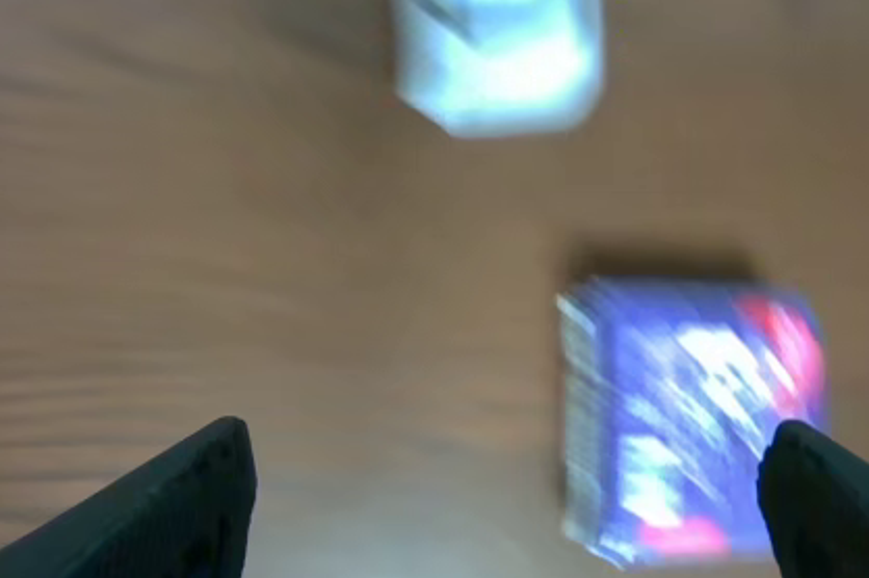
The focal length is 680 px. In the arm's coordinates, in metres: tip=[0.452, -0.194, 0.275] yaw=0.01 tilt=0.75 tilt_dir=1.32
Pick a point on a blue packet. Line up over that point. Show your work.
Blue packet: at (691, 352)
Spot straight below the gripper: (379, 413)
Error right in the picture: about 0.152 m
Error up in the picture: about 0.030 m
Picture right, in the arm's axes = (cos(yaw), sin(yaw)) = (cos(0.01), sin(0.01)) = (1.000, 0.010)
Picture up, in the arm's axes = (-sin(yaw), cos(yaw)) = (-0.010, 1.000)
Move = error right * picture right + error up * picture up = 0.152 * (1.000, 0.010) + 0.030 * (-0.010, 1.000) = (0.152, 0.032) m
Target = tip + move = (0.452, -0.194) + (0.152, 0.032) = (0.604, -0.162) m
Length of the move = sqrt(0.152^2 + 0.032^2) = 0.155 m
Lined up already (within 0.02 m)? 0.155 >= 0.02, so no
